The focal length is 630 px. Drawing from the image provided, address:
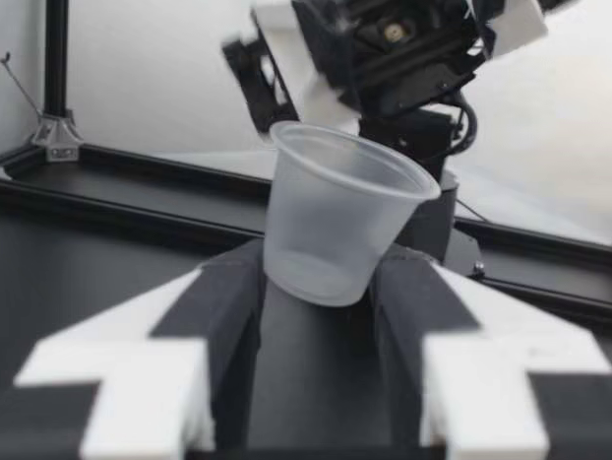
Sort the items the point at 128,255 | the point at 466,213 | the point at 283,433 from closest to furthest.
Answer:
the point at 283,433, the point at 128,255, the point at 466,213

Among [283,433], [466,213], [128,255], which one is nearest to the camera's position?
[283,433]

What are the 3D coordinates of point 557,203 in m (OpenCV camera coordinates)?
(0.354, -0.038, 0.875)

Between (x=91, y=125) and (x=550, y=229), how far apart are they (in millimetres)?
647

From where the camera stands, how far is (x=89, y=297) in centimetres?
49.2

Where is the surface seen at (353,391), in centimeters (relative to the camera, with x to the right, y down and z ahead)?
(3.4, 11.4, 44.2)

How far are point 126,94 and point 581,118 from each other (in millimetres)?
625

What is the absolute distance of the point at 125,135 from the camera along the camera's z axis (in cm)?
91.1

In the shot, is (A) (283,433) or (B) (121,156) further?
(B) (121,156)

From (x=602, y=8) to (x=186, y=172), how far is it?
1.838 feet

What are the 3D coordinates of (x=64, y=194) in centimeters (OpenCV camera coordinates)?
(-23.4, -3.4, 61.5)

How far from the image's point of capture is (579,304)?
56.1 centimetres

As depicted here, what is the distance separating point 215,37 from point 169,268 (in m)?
0.419

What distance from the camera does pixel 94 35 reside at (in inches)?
33.98

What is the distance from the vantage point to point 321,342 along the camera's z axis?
1.612ft

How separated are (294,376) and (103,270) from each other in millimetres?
197

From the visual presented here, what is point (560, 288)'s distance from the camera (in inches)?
24.64

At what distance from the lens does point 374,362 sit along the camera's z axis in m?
0.474

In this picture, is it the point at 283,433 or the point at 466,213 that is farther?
the point at 466,213

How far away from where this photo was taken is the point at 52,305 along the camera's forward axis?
0.476m

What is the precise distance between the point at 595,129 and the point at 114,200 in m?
0.620

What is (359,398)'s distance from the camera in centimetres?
43.6
